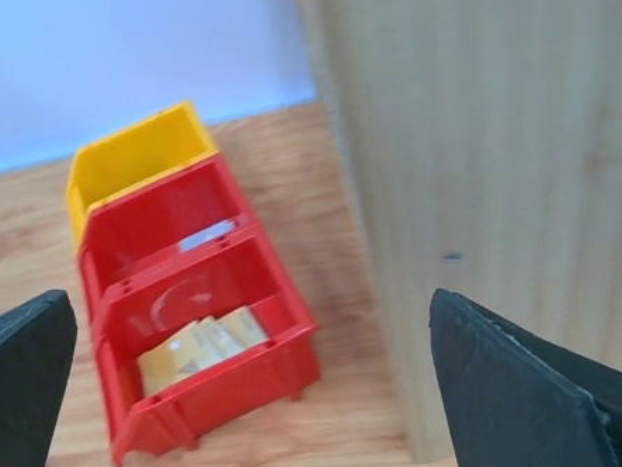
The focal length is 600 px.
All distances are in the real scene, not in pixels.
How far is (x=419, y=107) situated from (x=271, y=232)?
411 mm

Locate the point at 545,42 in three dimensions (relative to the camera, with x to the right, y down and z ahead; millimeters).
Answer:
(75, -62, 203)

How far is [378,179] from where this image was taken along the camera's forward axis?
0.766 ft

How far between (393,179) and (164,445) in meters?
0.320

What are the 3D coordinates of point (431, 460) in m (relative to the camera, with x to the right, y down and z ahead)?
(0.082, 0.156, 0.424)

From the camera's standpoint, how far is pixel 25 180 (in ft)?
2.563

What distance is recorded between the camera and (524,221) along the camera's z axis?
263mm

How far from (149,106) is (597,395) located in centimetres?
76.6

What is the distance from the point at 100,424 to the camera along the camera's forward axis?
0.497 meters

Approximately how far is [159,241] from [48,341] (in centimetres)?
49.5

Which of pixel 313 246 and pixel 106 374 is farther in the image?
pixel 313 246

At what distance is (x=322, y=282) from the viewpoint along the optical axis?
1.823 ft

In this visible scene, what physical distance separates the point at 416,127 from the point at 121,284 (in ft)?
1.130

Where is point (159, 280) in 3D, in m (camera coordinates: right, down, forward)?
(-0.126, 0.039, 0.486)

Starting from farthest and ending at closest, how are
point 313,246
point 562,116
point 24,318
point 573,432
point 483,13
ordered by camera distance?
point 313,246, point 562,116, point 483,13, point 24,318, point 573,432

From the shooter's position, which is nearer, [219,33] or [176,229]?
[176,229]

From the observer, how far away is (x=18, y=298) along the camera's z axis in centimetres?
62.3

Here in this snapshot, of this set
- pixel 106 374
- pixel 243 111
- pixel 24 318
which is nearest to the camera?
pixel 24 318

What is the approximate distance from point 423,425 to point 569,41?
25.6cm

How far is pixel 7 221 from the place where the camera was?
726mm

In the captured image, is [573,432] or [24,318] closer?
[573,432]

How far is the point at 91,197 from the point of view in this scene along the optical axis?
0.675 meters

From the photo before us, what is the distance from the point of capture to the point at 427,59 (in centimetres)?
20.0
